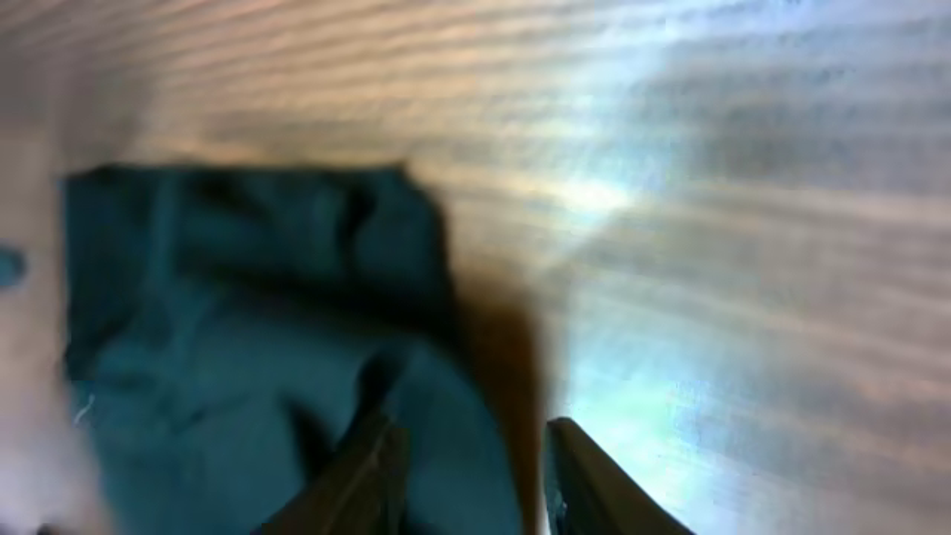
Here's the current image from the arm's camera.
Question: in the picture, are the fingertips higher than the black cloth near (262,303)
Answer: no

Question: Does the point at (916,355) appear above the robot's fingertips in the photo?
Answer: yes

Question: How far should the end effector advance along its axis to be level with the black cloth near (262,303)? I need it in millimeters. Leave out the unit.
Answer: 75

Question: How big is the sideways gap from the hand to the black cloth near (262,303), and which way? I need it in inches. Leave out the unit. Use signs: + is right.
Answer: -2.9

